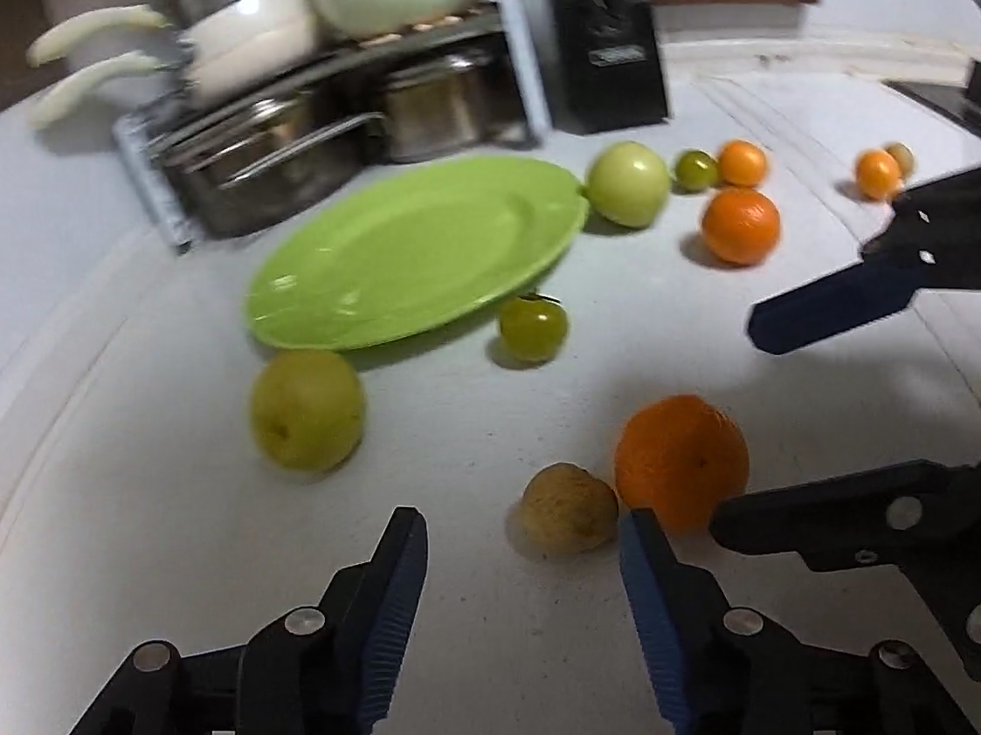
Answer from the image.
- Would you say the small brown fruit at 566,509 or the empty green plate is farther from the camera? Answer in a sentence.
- My answer is the empty green plate.
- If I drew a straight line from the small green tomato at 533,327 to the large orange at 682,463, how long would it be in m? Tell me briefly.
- Roughly 0.098 metres in a straight line.
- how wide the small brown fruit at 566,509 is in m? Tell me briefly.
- Around 0.028 metres, I'd say.
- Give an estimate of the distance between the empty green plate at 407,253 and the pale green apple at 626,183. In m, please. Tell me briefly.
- roughly 0.143 metres
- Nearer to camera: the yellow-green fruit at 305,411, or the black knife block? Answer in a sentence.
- That would be the yellow-green fruit.
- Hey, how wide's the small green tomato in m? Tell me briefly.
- The small green tomato: about 0.029 metres.
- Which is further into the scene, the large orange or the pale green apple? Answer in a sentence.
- The pale green apple is further.
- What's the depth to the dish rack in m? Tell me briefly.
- About 0.364 metres from the camera.
